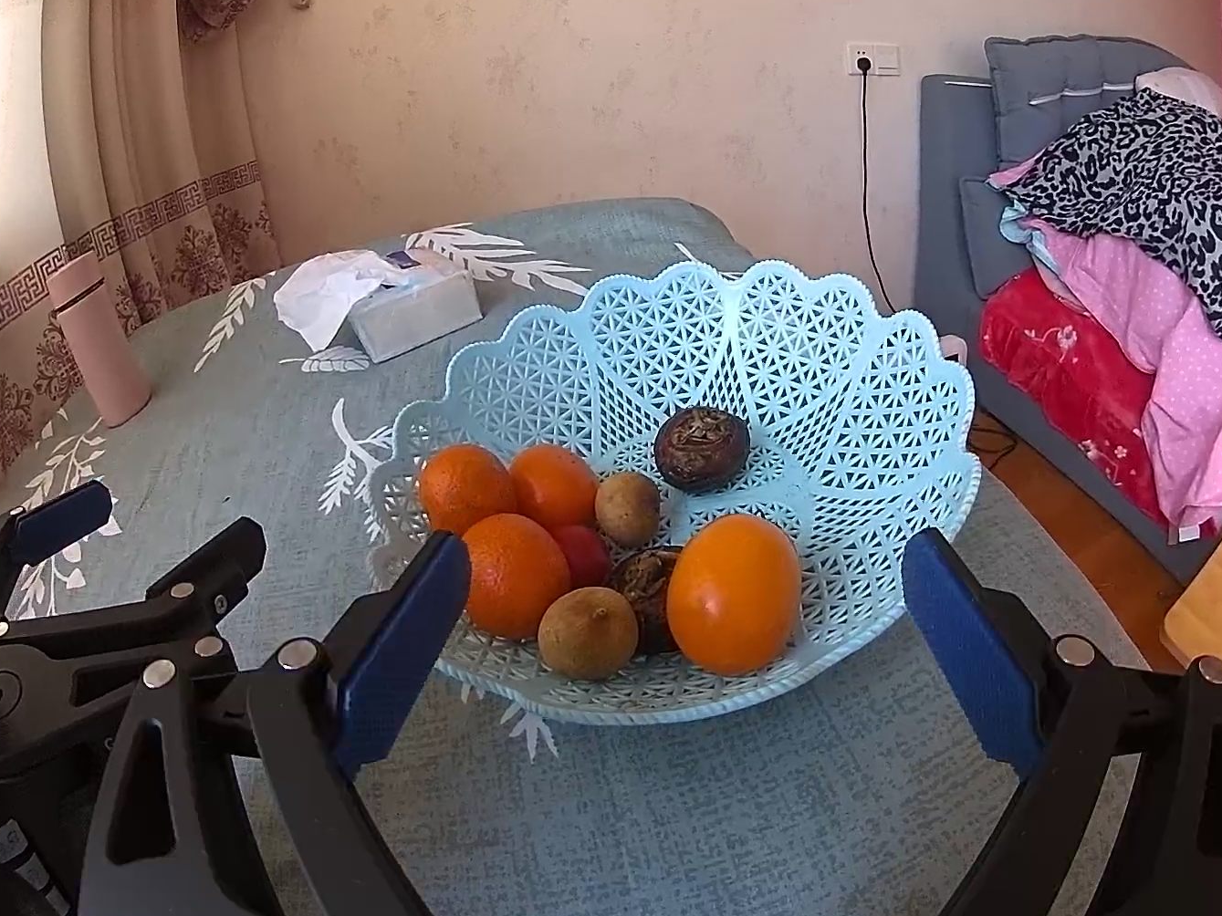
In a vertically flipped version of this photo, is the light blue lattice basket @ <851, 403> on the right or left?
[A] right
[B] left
A
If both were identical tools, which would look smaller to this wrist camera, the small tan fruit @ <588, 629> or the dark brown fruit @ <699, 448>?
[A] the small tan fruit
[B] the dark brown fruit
B
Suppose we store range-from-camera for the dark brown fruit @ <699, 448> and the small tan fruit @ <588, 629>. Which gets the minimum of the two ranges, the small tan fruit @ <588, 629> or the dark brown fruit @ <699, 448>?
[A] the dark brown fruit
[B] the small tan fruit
B
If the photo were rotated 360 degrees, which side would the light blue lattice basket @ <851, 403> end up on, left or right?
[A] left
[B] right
B
